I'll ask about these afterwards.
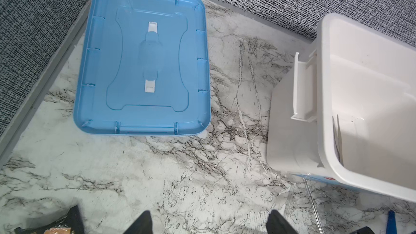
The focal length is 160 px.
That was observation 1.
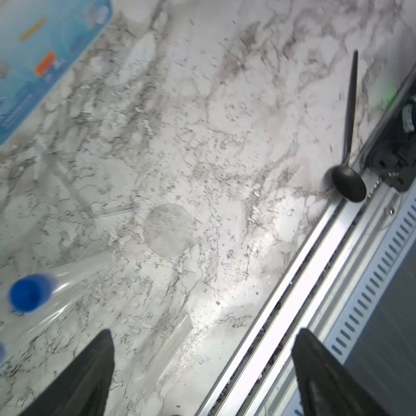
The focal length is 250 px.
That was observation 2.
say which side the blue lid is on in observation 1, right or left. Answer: Left
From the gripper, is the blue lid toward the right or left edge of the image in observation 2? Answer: Left
